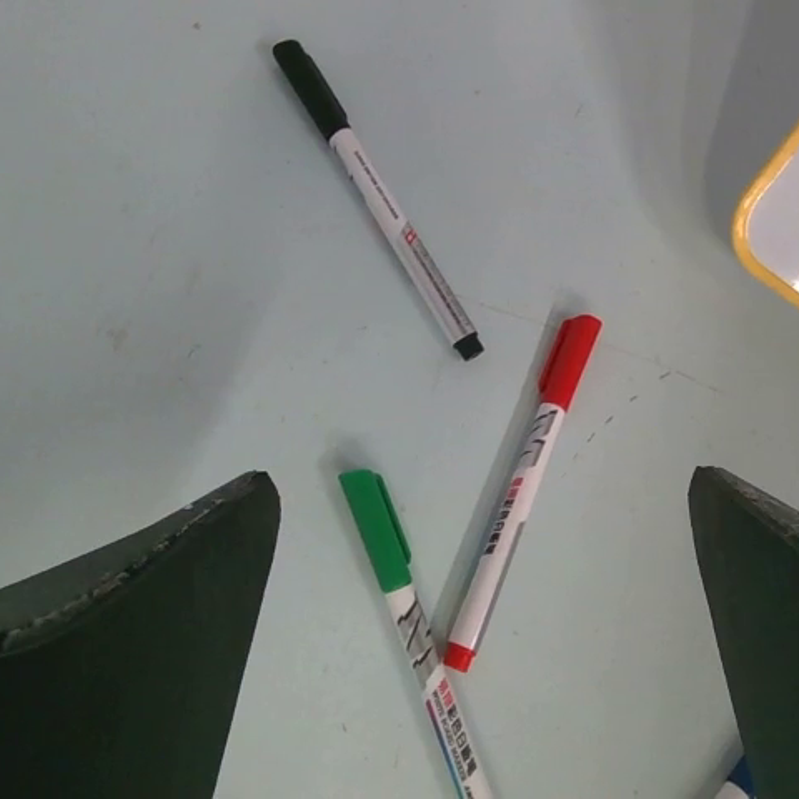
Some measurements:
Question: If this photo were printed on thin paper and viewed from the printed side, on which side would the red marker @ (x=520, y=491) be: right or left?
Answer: right

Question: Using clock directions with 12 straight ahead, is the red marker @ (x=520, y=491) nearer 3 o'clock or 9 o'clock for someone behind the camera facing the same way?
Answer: 3 o'clock

